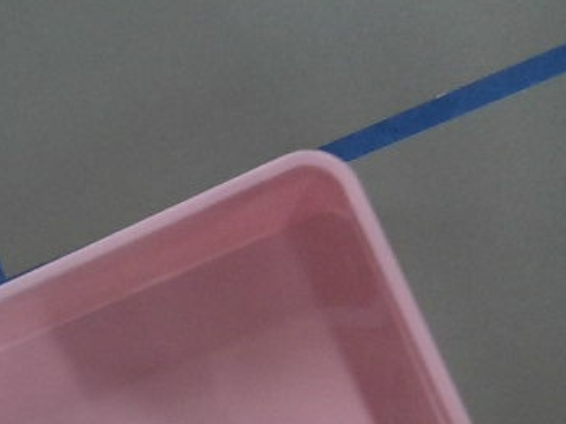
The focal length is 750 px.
Of pixel (304, 165) and pixel (191, 129), the shallower in depth is pixel (304, 165).
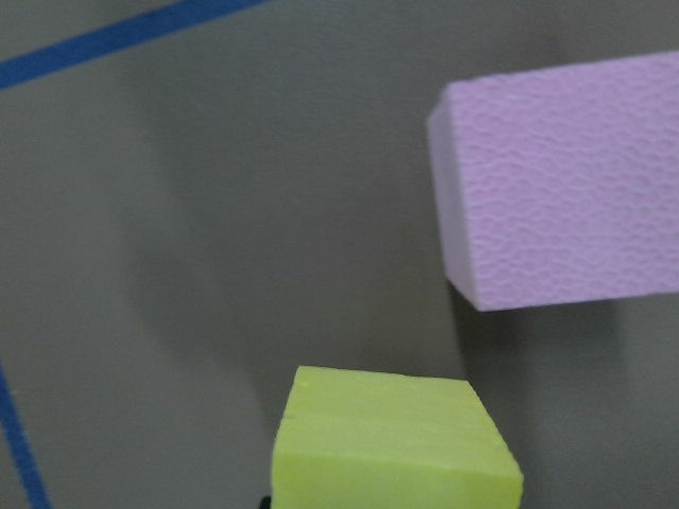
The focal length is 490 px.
Of pixel (566, 259) and pixel (355, 317), the shallower in depth is pixel (566, 259).
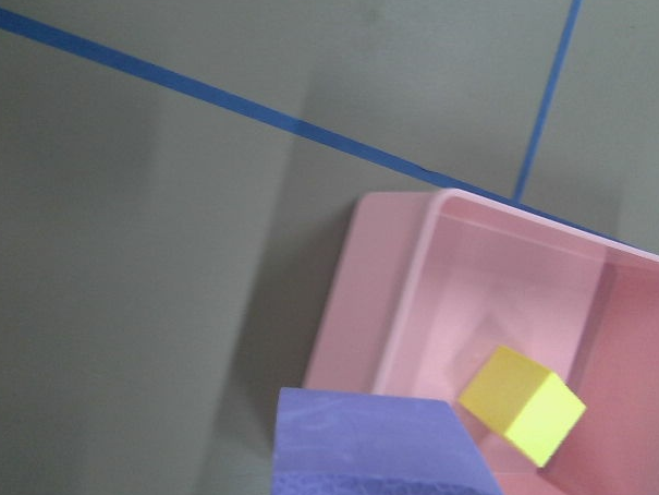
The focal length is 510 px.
Of pixel (446, 222) and pixel (83, 99), the shallower in depth is pixel (83, 99).
